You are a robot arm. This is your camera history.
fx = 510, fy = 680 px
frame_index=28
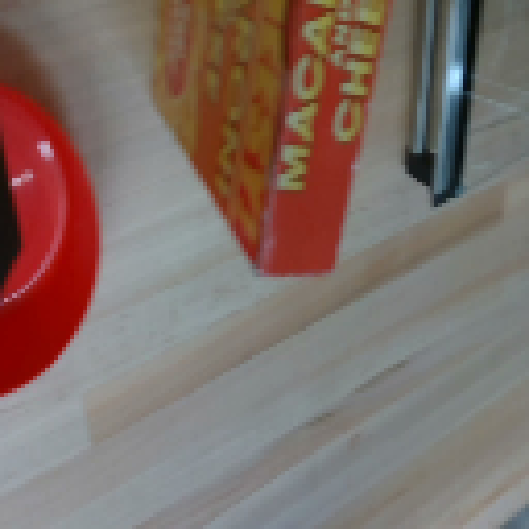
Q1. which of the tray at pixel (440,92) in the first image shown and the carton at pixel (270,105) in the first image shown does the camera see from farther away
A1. tray

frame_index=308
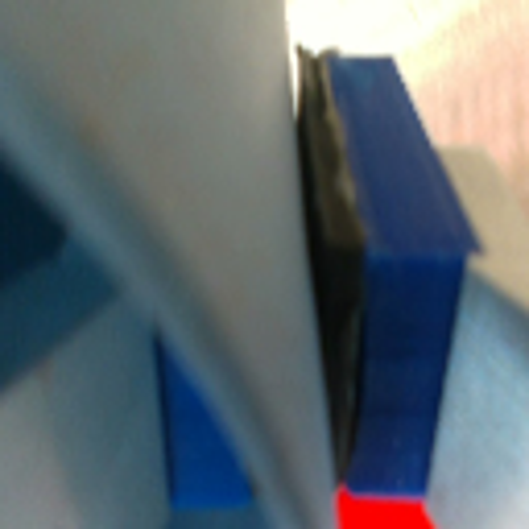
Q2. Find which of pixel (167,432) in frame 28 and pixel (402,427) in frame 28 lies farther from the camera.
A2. pixel (402,427) in frame 28

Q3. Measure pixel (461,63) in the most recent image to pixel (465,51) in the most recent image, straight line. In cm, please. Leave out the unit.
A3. 0.3

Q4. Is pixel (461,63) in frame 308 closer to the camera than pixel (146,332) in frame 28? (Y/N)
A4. Y

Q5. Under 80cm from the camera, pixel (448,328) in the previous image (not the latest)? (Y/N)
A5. Y

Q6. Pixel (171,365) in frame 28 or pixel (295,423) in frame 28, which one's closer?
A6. pixel (171,365) in frame 28

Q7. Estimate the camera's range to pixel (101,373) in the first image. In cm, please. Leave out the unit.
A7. 35.3

